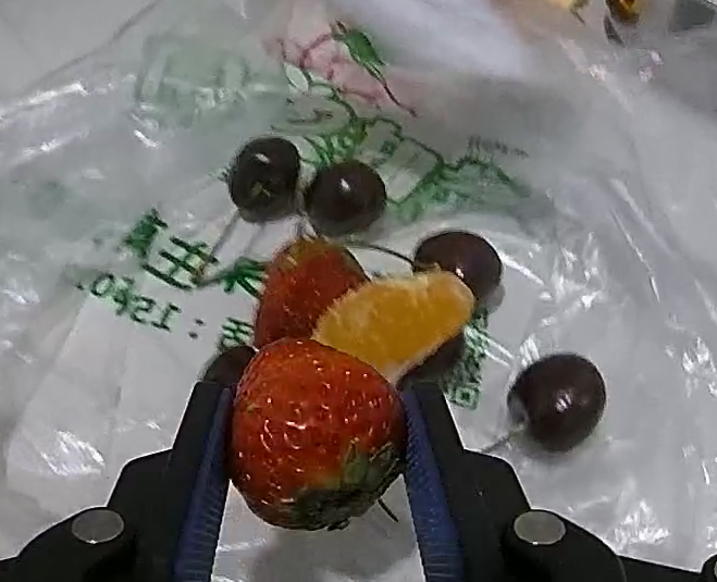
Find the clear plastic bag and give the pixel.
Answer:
(705,273)

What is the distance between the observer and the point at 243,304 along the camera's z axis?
0.217 m

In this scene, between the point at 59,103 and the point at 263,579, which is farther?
the point at 59,103

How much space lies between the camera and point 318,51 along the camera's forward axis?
0.236m

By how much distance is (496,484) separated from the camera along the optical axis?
9.5 cm

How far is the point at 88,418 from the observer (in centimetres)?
18.3

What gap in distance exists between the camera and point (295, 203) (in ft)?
0.792

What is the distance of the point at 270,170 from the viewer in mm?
229

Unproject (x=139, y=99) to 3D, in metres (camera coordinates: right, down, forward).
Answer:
(-0.086, -0.075, 0.247)

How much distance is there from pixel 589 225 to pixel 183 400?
14.3cm

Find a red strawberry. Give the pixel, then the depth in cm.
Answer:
(314, 436), 10.8 cm

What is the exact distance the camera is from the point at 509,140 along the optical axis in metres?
0.232

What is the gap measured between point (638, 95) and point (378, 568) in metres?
0.149

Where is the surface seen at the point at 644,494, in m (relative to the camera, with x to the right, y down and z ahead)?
(0.082, 0.059, 0.173)

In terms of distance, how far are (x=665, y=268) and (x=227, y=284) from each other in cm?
14.2

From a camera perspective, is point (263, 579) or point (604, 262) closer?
point (263, 579)

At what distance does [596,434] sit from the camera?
188mm

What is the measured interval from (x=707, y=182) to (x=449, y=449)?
12.8 centimetres

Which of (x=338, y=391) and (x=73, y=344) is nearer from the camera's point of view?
(x=338, y=391)
